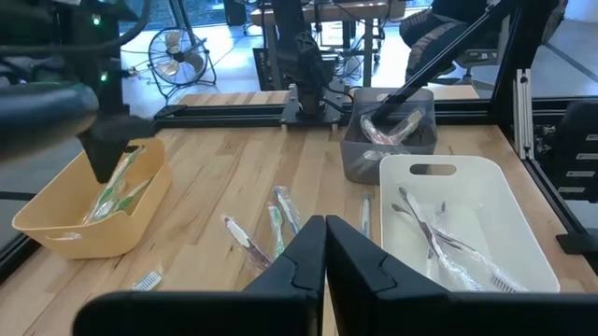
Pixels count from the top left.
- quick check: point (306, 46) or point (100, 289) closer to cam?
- Point (100, 289), by the look of it.
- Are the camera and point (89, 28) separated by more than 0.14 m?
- Yes.
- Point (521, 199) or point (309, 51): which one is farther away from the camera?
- Point (309, 51) is deeper.
